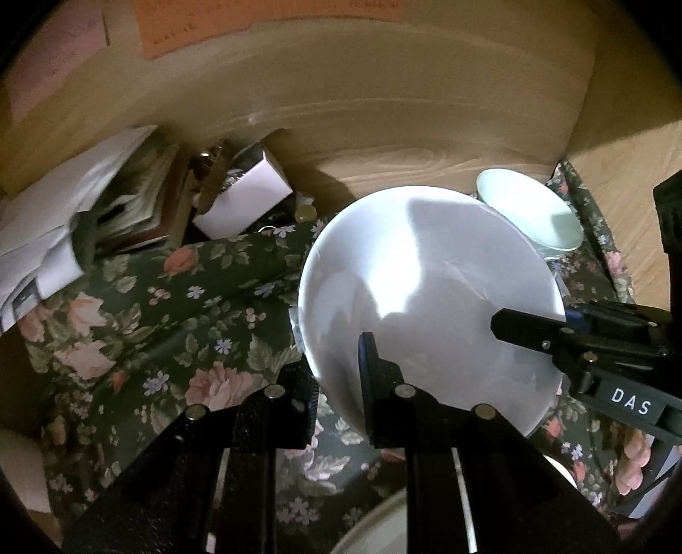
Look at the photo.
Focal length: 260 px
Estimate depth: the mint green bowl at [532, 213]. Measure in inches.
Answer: 10.3in
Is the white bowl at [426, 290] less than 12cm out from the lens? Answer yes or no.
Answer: no
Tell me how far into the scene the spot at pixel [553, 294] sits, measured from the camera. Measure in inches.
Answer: 4.5in
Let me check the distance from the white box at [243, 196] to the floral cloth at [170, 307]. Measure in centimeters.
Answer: 8.9cm
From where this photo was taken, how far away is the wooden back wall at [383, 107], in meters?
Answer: 0.201m
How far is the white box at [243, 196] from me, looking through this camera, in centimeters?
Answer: 16.3cm
